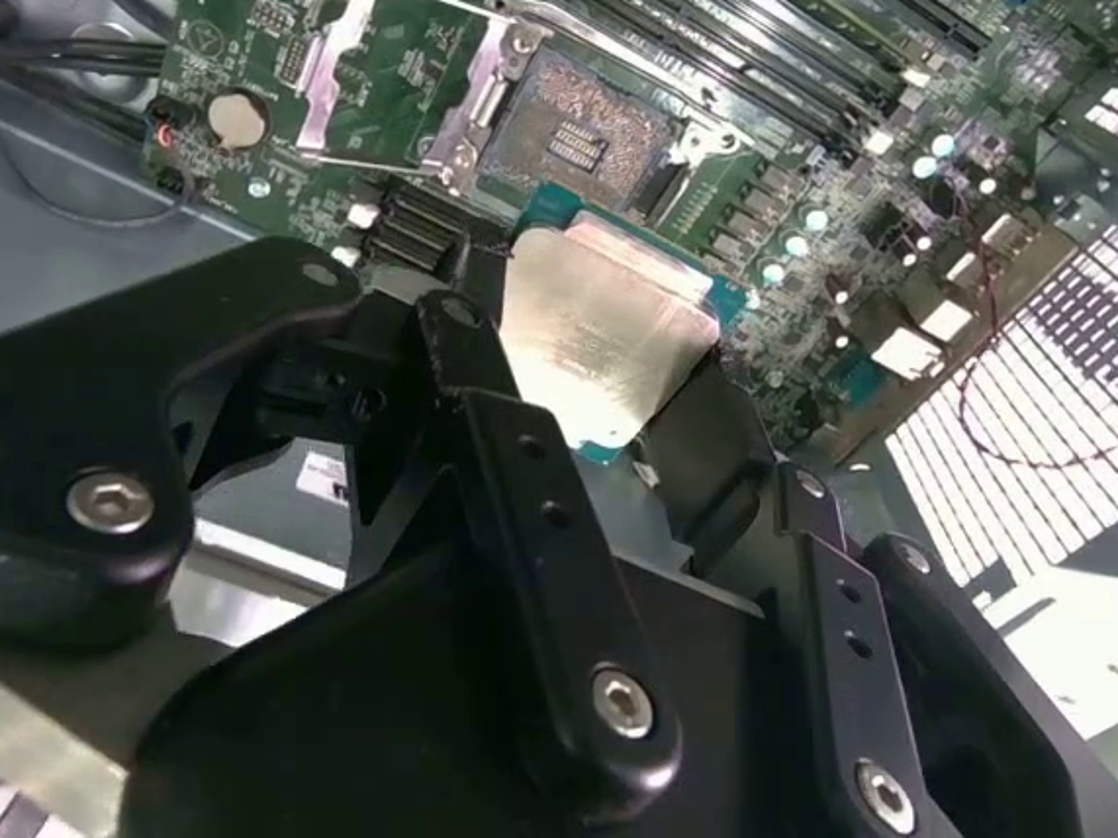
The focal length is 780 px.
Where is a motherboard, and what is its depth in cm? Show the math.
Pixel: (788, 94)
Opposite edges: (155, 173), (1032, 173)
Size in pixels = 1032 − 155 = 877 px
True size ≈ 32.8 cm
Distance from the camera = focal length × true size ÷ size in pixels = 780 × 32.8 ÷ 877 = 29.2 cm
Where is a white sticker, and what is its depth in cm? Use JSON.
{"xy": [322, 476], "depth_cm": 23.6}
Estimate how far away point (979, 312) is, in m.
0.29
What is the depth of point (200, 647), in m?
0.06
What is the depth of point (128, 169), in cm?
29.5
